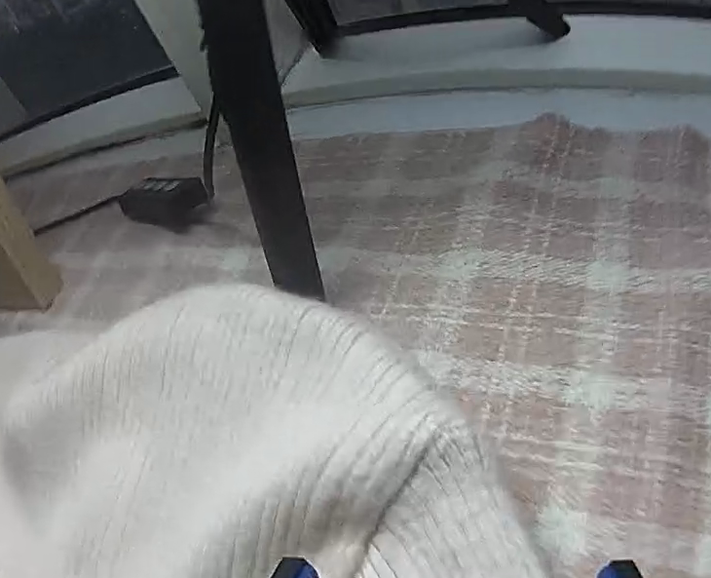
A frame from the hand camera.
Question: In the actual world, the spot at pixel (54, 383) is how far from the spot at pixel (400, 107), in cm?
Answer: Close to 19.3 centimetres.

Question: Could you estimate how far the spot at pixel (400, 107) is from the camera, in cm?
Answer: 28.0 centimetres or so.

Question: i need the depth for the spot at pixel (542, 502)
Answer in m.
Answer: The spot at pixel (542, 502) sits about 0.144 metres away.

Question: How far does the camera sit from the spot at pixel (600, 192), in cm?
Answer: I'd say 20.6 centimetres.

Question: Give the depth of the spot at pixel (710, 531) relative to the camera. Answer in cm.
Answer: 12.1 centimetres.

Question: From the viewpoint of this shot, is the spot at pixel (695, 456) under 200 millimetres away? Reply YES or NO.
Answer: YES

